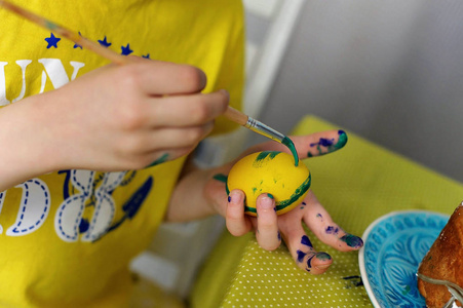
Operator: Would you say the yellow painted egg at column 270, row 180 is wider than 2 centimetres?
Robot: yes
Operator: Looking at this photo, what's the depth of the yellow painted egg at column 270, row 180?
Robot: 45.3 centimetres
